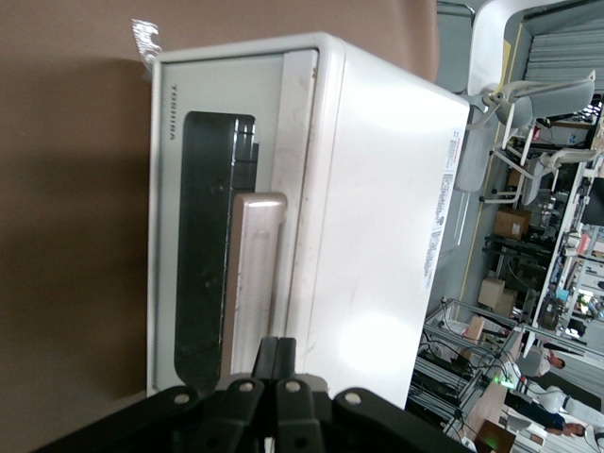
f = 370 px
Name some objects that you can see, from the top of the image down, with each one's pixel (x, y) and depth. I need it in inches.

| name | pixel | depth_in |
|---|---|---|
| gray office chair | [517, 105] | 70.7 |
| white toaster oven | [301, 185] | 7.7 |

